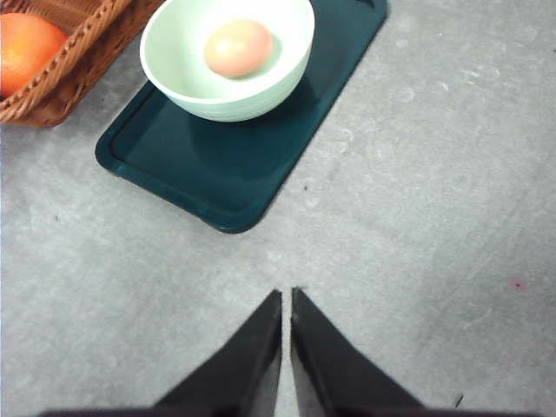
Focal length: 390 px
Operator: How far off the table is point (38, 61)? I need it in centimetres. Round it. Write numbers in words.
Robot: five centimetres
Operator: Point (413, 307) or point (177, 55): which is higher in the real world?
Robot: point (177, 55)
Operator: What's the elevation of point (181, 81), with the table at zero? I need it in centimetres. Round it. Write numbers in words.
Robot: three centimetres
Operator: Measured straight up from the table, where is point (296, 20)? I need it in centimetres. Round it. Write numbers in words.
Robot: five centimetres
